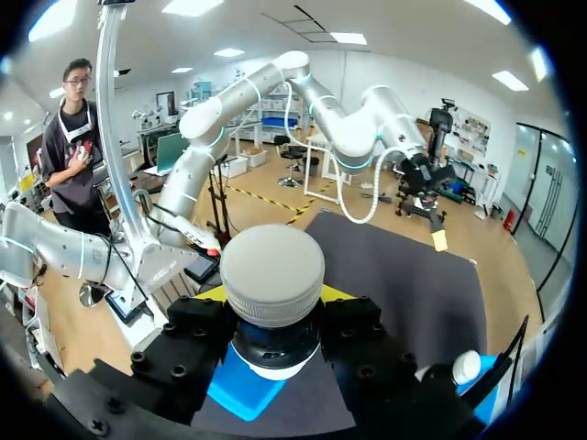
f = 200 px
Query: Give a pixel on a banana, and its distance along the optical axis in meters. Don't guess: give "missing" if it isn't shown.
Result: missing
